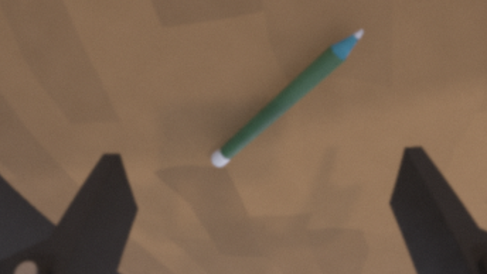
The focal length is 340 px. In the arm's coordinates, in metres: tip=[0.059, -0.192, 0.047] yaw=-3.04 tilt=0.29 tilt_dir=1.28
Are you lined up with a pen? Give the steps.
Pen: pixel (286, 98)
Spot straight below the gripper: (277, 56)
Error right in the image: about 0.005 m
Error up in the image: about -0.014 m
Image right, in the arm's axes = (cos(yaw), sin(yaw)) = (cos(-3.04), sin(-3.04)) = (-0.995, -0.101)
Image up, in the arm's axes = (-sin(yaw), cos(yaw)) = (0.101, -0.995)
Move = error right * image right + error up * image up = 0.005 * (-0.995, -0.101) + (-0.014) * (0.101, -0.995) = (-0.006, 0.013) m
Goal = tip + move = (0.059, -0.192) + (-0.006, 0.013) = (0.053, -0.179) m
Distance to move = sqrt((-0.006)^2 + 0.013^2) = 0.014 m
Lined up (within 0.02 m)? 0.014 < 0.02, so yes
